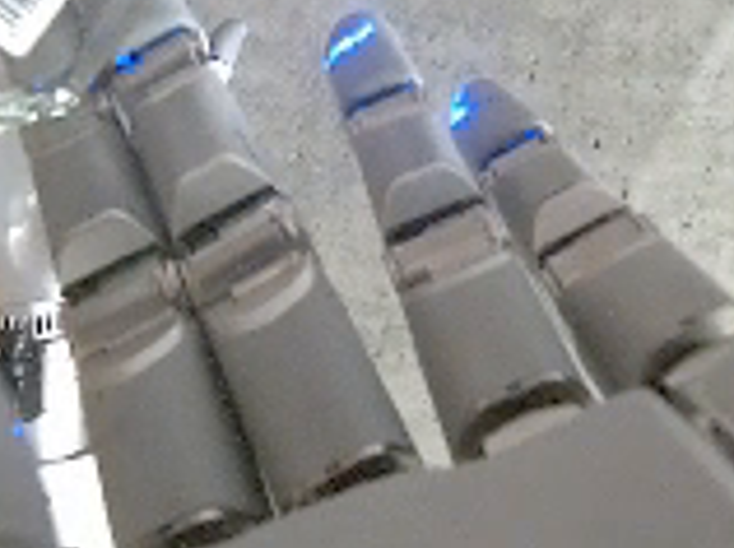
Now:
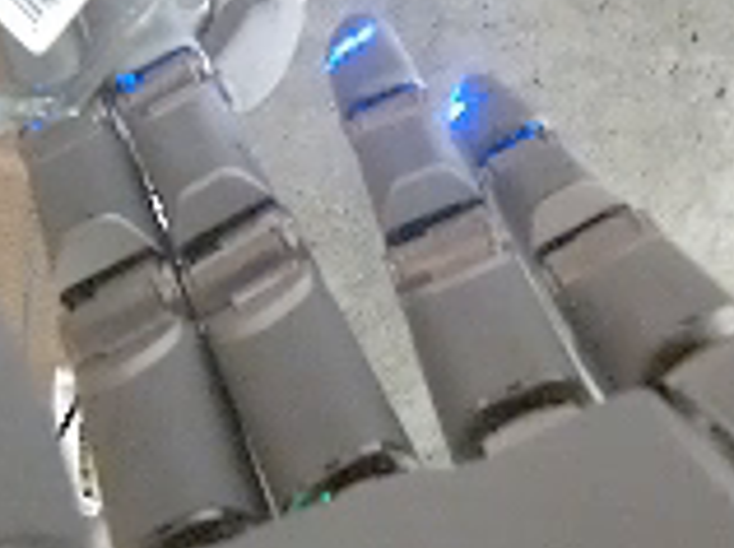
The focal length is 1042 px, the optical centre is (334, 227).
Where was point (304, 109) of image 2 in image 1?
hidden
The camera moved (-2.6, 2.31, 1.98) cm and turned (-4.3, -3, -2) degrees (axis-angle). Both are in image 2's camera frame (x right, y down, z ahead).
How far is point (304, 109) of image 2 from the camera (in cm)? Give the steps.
Same point in image 1: hidden, so can't triangulate
Depth by eye ≈ 97.7 cm
